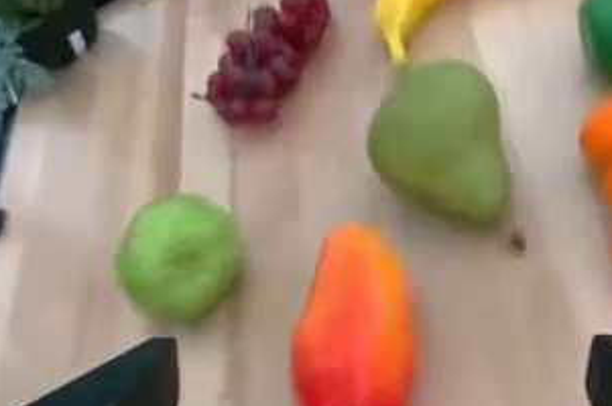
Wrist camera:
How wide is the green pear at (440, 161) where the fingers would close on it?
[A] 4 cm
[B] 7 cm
B
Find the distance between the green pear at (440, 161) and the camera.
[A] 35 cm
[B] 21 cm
A
